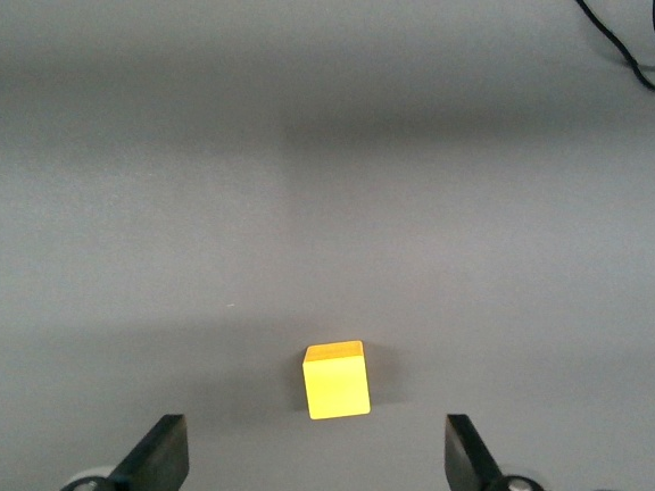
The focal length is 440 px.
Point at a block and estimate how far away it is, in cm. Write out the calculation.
Position in the image: (336, 380)
Opposite edges: (331, 344), (340, 417)
Span in pixels = √((340 - 331)² + (417 - 344)²) = 74 px
Real span ≈ 6.3 cm
Depth = focal length × real span / span in pixels = 440 × 6.3 / 74 = 37.5 cm
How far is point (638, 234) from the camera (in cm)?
39.1
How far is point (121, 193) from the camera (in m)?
0.395
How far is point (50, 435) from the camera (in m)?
0.422
